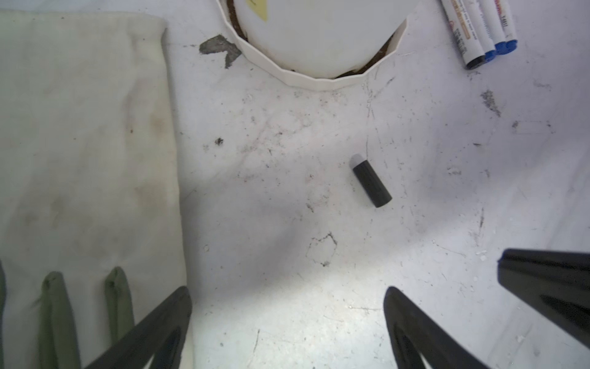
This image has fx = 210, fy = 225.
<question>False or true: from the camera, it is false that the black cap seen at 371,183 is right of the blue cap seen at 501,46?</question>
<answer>true</answer>
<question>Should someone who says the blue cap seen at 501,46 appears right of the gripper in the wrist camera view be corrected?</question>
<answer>no</answer>
